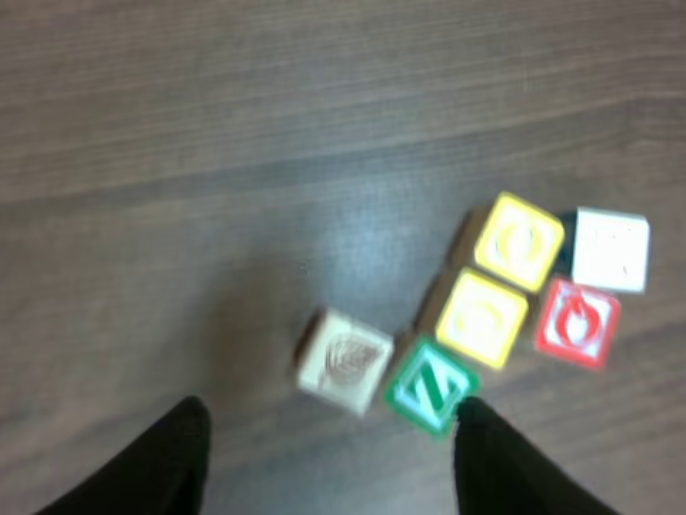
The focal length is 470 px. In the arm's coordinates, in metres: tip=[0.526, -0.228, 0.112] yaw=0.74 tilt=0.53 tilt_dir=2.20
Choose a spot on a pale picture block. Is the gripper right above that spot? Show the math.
Pale picture block: pixel (348, 351)
Where the gripper would land: (309, 362)
Error right in the image ~ 0.015 m
Error up in the image ~ 0.005 m
Image right, in the arm's axes = (cos(yaw), sin(yaw)) = (cos(0.74), sin(0.74)) = (0.738, 0.674)
Image up, in the arm's axes = (-sin(yaw), cos(yaw)) = (-0.674, 0.738)
Move = error right * image right + error up * image up = 0.015 * (0.738, 0.674) + 0.005 * (-0.674, 0.738) = (0.008, 0.014) m
Target = tip + move = (0.526, -0.228) + (0.008, 0.014) = (0.534, -0.214) m
Distance to move = sqrt(0.008**2 + 0.014**2) = 0.016 m
Lined up (within 0.02 m)? 0.016 < 0.02, so yes
